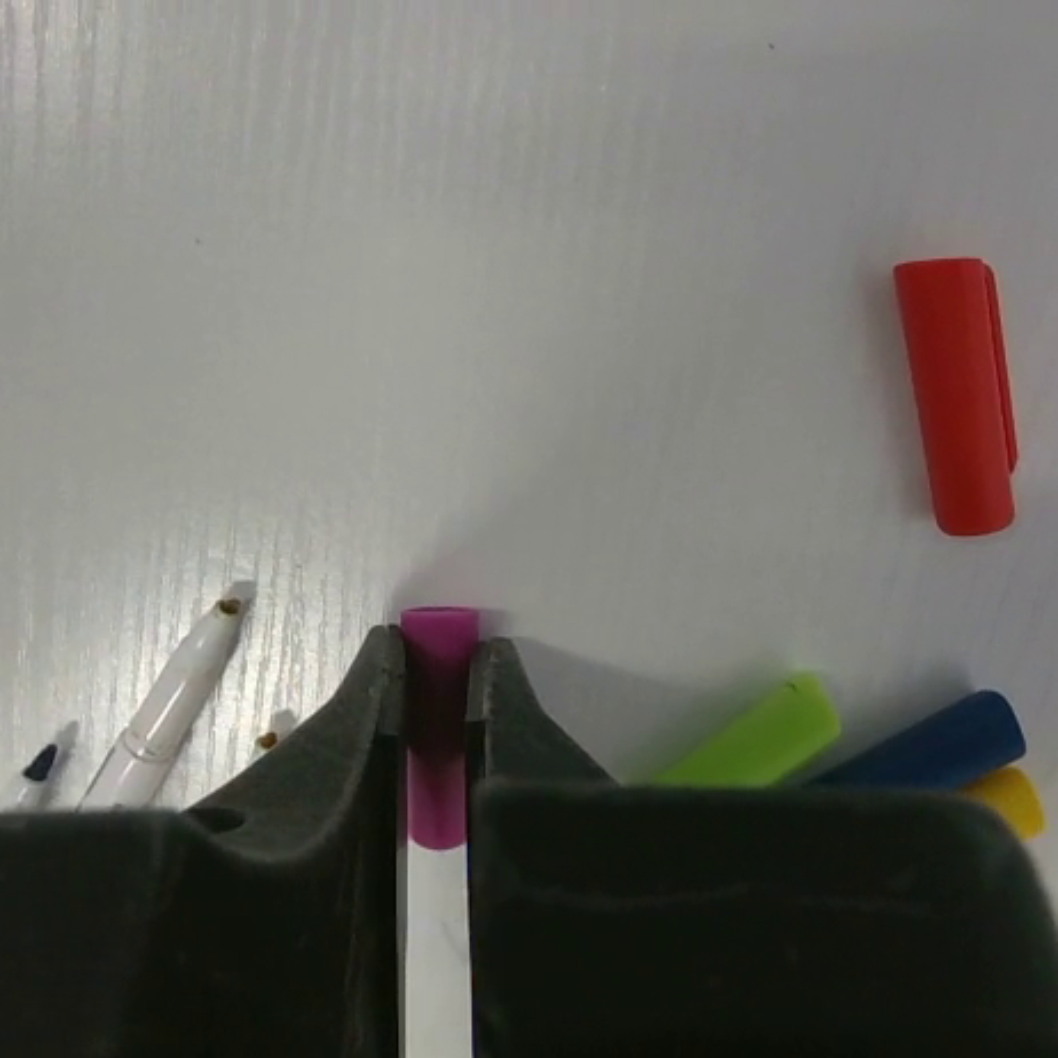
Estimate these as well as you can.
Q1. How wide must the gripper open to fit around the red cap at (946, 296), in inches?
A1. approximately 0.5 in

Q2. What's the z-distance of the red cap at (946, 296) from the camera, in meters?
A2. approximately 0.125 m

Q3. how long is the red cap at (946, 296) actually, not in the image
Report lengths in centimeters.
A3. approximately 4.1 cm

